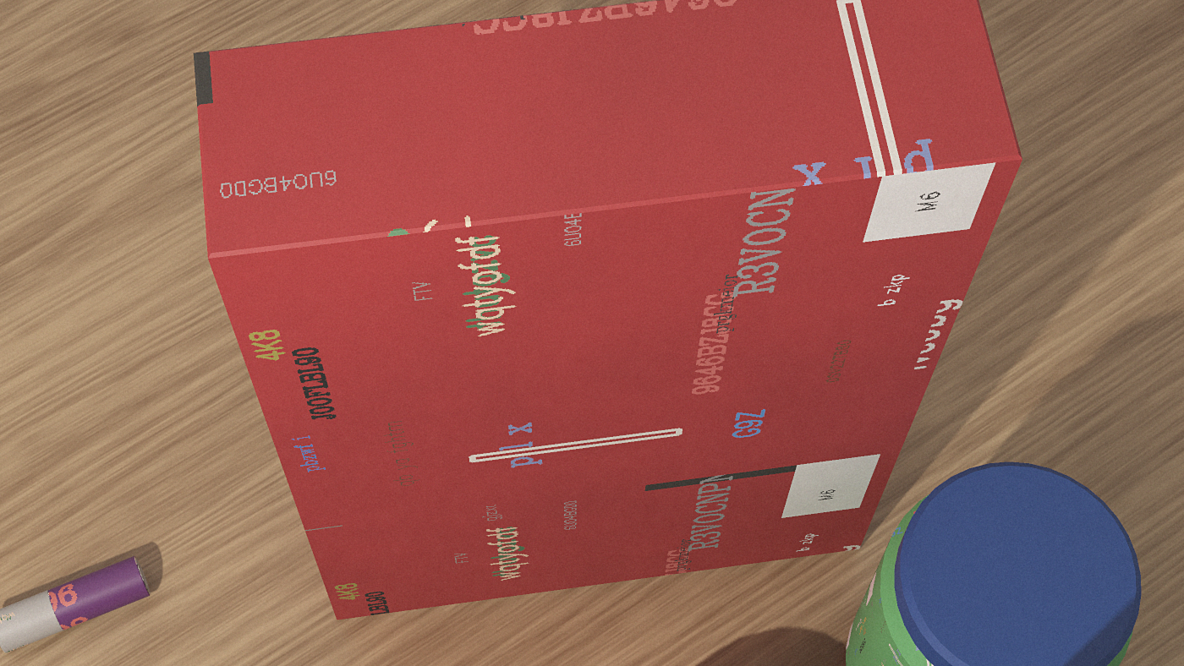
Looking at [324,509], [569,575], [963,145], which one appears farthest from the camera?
[569,575]

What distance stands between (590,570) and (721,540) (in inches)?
1.77

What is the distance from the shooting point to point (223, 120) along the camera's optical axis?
0.431 meters

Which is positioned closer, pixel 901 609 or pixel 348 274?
pixel 348 274

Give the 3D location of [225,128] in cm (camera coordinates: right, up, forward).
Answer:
(-8.0, 4.5, 43.0)

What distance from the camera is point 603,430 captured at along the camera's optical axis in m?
0.538

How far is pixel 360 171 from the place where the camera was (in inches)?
16.78

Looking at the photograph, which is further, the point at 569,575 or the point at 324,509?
the point at 569,575

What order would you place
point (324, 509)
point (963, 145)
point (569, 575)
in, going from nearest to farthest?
point (963, 145) < point (324, 509) < point (569, 575)

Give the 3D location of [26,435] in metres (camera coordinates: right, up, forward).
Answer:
(-0.197, -0.036, 0.683)

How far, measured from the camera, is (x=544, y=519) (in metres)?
0.595

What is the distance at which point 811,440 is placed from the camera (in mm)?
568

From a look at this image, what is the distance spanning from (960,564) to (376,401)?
0.579 feet

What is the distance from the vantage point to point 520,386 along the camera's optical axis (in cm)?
50.3

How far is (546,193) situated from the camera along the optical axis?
42.5 centimetres

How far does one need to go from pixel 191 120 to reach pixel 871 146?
1.231 ft

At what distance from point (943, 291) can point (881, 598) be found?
0.404 feet

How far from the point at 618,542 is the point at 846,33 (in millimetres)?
231

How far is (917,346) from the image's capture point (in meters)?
0.517

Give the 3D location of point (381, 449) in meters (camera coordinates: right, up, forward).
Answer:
(-0.056, -0.031, 0.527)

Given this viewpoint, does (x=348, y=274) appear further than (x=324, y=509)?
No

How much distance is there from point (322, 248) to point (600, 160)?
63 millimetres

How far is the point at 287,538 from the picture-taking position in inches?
26.30
